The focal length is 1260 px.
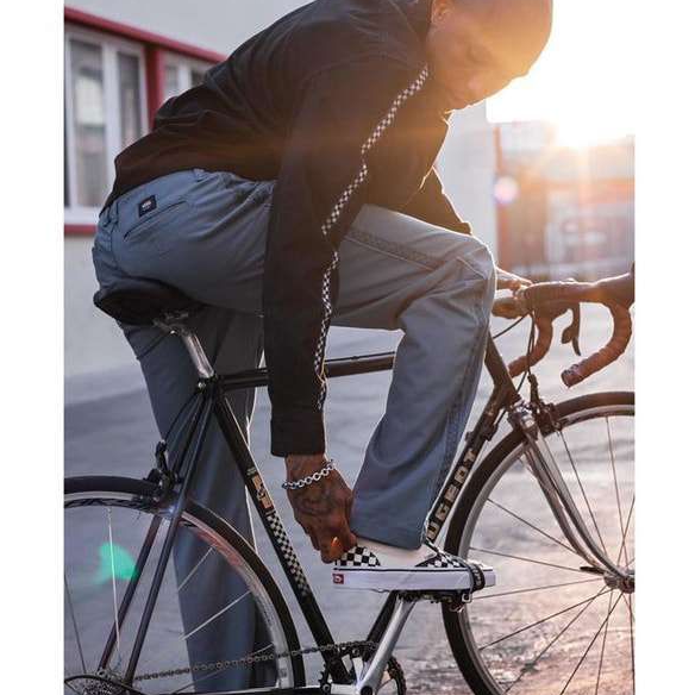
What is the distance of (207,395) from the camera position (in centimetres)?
198

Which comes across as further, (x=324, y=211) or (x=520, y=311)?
(x=520, y=311)

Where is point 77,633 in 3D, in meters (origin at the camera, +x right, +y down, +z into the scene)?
(-0.43, 0.46, 2.01)

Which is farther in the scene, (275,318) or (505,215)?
(505,215)

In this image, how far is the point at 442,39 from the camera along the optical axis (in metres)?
1.83

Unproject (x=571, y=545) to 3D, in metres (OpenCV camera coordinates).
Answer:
(0.39, 0.35, 2.20)

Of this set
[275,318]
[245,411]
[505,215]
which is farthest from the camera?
[505,215]

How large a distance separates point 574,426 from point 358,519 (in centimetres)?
50

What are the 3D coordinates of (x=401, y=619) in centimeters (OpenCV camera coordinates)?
(9, 43, 201)

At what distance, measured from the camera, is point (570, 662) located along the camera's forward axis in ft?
8.04

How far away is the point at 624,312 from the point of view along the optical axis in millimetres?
2110

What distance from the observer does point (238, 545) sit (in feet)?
6.47

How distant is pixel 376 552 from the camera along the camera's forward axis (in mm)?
1922

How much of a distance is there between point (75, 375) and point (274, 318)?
52.9 inches

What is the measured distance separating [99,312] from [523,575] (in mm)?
1248

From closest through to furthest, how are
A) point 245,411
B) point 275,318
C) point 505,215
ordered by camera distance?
point 275,318 < point 245,411 < point 505,215

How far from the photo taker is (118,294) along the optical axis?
1894 mm

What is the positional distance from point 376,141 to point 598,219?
83cm

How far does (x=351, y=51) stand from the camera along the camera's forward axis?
1749 millimetres

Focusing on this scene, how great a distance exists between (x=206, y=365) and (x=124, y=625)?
42cm

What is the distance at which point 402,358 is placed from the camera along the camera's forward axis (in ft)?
6.17

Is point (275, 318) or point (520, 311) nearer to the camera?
point (275, 318)

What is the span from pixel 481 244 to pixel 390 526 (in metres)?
0.44
